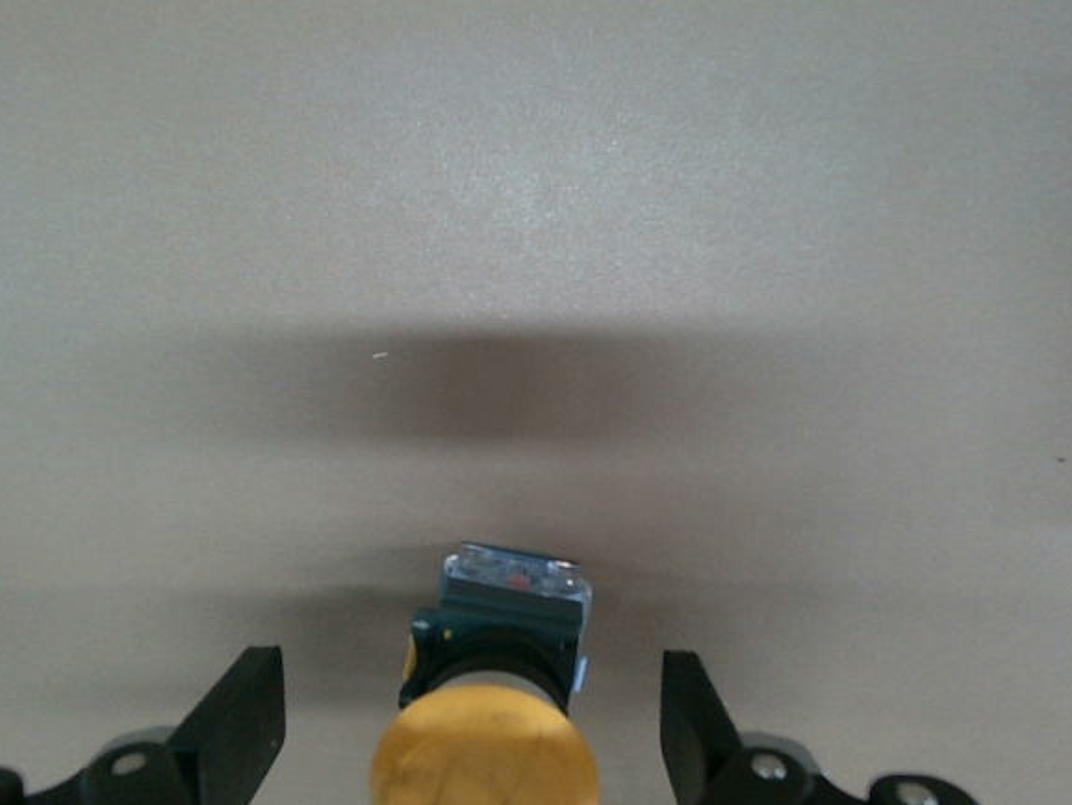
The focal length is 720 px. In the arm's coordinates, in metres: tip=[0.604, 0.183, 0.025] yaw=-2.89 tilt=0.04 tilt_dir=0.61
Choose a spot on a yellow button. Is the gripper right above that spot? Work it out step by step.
Yellow button: pixel (481, 768)
Going straight down, the gripper lands at: (478, 675)
Error right in the picture ≈ 0.006 m
Error up in the picture ≈ 0.010 m, after correcting for the viewing angle (in raw pixels, the point is below the landing spot)
Picture right, in the arm's axes = (cos(yaw), sin(yaw)) = (cos(-2.89), sin(-2.89)) = (-0.969, -0.249)
Picture up, in the arm's axes = (-sin(yaw), cos(yaw)) = (0.249, -0.969)
Move = error right × picture right + error up × picture up = 0.006 × (-0.969, -0.249) + 0.010 × (0.249, -0.969) = (-0.003, -0.011) m
Target = tip + move = (0.604, 0.183) + (-0.003, -0.011) = (0.601, 0.172) m
Length of the move = √((-0.003)² + (-0.011)²) = 0.011 m
Lined up (within 0.02 m)? 0.011 < 0.02, so yes
